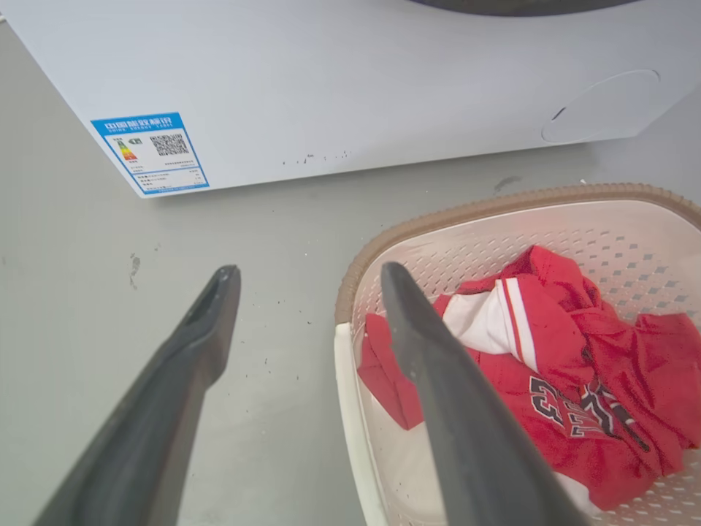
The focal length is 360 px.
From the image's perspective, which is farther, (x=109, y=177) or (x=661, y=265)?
(x=109, y=177)

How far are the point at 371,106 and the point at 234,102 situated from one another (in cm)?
11.7

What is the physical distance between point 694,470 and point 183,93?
481 millimetres

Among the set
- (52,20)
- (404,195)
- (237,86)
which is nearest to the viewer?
(52,20)

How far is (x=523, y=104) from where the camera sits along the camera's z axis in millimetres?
352

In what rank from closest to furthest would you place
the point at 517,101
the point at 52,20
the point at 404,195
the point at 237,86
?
the point at 52,20
the point at 237,86
the point at 517,101
the point at 404,195

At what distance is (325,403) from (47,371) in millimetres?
291

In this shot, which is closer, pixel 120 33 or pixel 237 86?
pixel 120 33

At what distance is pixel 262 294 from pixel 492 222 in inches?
9.44

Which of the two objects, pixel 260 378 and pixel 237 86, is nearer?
pixel 237 86

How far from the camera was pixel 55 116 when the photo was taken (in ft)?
1.52

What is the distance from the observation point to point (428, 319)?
0.08 meters

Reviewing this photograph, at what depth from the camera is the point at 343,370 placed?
0.23m

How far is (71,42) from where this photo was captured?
20.5cm

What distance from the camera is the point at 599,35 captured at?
28.9 cm

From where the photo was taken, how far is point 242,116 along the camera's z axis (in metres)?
0.29

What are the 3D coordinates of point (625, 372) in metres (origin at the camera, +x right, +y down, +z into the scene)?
(0.220, 0.087, 0.299)

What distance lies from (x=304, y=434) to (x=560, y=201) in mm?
301

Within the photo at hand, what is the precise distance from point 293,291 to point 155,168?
0.609 feet

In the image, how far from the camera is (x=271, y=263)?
1.323 feet

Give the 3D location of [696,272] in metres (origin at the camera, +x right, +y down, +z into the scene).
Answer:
(0.276, 0.008, 0.296)

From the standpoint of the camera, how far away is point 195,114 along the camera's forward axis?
27.7cm

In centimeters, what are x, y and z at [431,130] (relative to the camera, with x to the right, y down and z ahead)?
(8.0, -13.2, 35.8)
